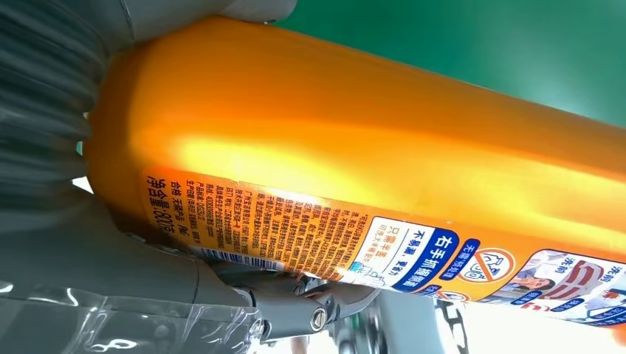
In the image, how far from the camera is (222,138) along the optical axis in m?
0.080

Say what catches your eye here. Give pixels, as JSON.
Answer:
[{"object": "bottle", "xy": [370, 169]}]
